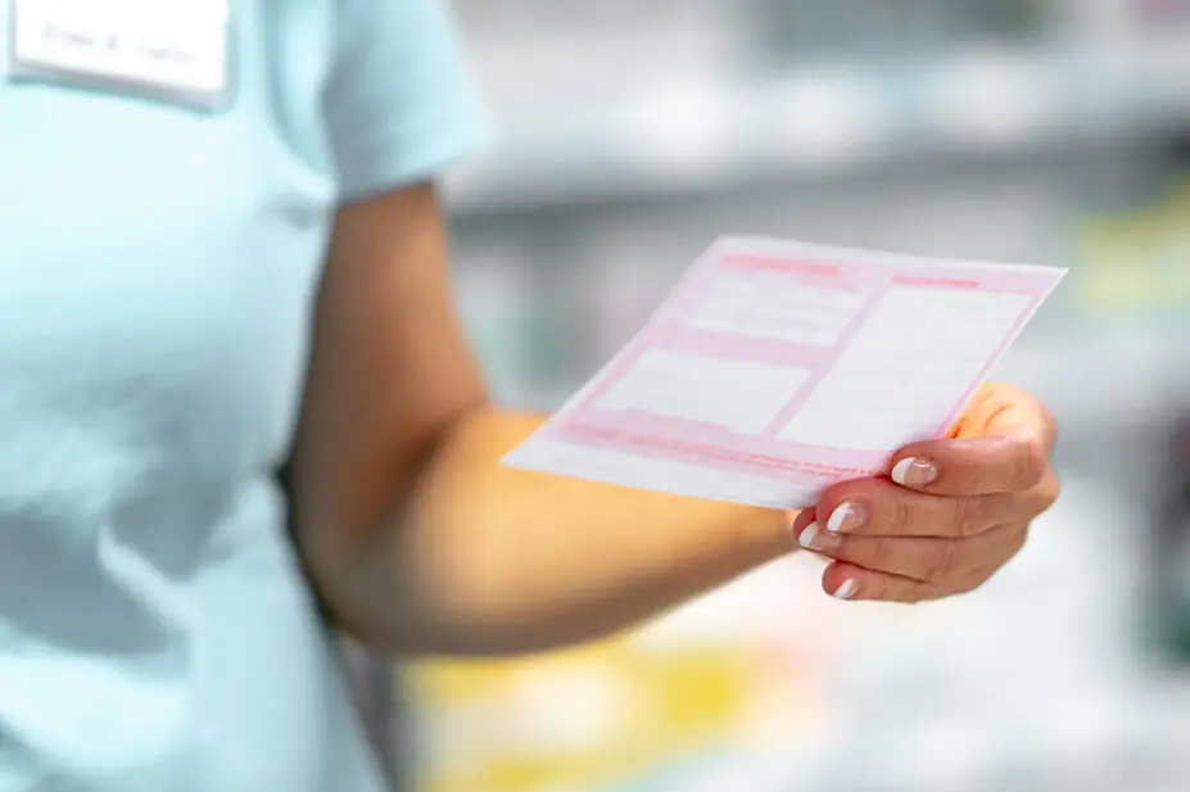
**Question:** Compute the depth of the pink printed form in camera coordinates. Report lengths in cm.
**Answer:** about 76.1 centimeters

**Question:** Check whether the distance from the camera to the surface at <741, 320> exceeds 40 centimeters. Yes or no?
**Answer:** yes

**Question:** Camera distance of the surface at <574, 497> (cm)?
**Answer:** about 91.9 centimeters

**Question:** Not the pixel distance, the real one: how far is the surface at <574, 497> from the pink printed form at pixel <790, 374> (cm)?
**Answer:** about 18.4 centimeters

